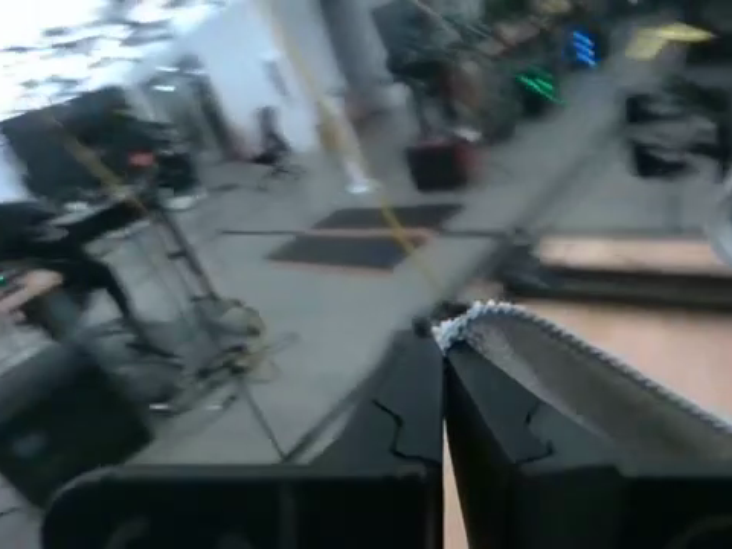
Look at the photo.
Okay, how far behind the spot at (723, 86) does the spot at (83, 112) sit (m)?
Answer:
2.30
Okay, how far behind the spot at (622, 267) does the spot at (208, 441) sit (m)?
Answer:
1.57
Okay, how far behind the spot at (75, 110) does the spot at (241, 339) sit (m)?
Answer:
0.42
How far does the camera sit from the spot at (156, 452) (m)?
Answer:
2.30
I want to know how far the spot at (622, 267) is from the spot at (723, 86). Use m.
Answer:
0.47
